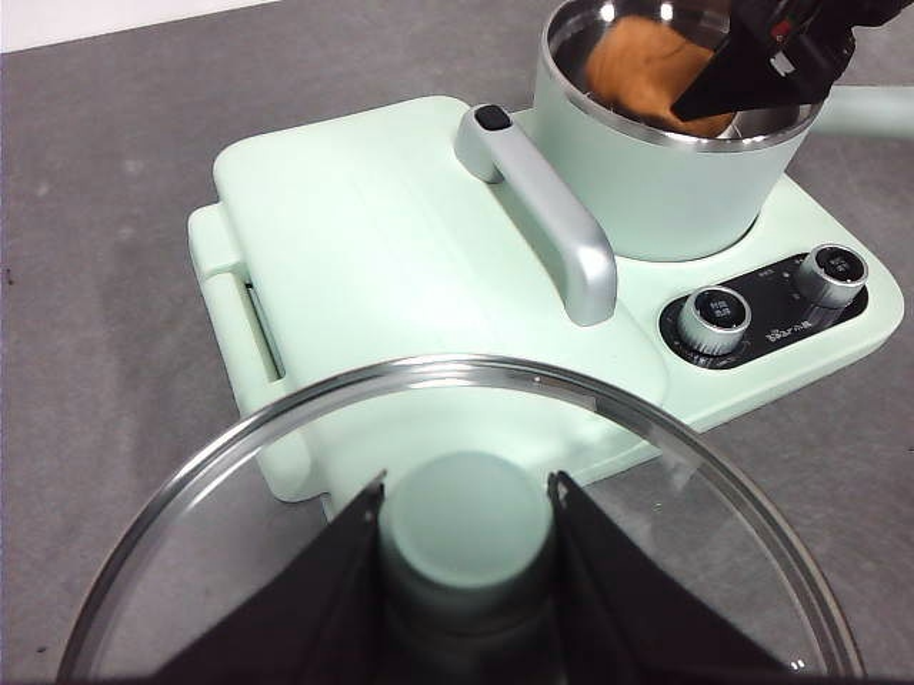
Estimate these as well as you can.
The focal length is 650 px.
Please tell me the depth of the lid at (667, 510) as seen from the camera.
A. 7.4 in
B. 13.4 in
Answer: B
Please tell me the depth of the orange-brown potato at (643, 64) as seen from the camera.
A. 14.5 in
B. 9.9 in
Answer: A
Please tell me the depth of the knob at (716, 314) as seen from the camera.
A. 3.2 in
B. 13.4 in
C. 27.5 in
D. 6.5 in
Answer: B
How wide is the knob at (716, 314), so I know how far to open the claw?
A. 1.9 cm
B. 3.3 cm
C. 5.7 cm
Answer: B
